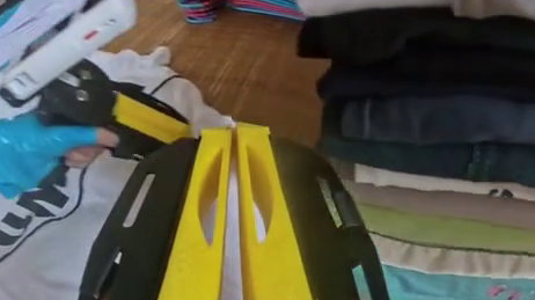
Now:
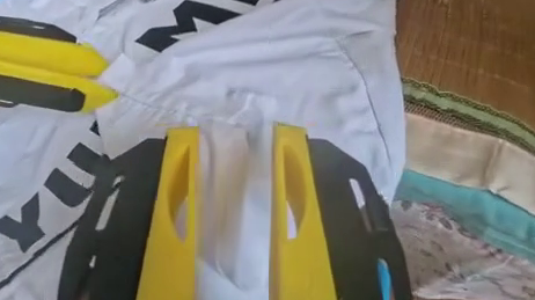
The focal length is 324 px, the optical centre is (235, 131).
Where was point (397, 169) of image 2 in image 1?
hidden
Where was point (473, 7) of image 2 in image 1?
[249, 117]
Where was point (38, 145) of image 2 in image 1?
out of view
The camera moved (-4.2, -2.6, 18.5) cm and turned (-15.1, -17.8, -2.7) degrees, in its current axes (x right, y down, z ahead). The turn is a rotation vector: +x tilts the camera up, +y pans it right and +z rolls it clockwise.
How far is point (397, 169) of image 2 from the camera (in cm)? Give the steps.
Match in image 1: hidden, so can't triangulate
Depth by eye: about 17.4 cm
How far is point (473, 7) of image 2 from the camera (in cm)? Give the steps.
Match in image 1: (249, 117)
Lens distortion: too large to triangulate
Depth by eye: about 21.9 cm
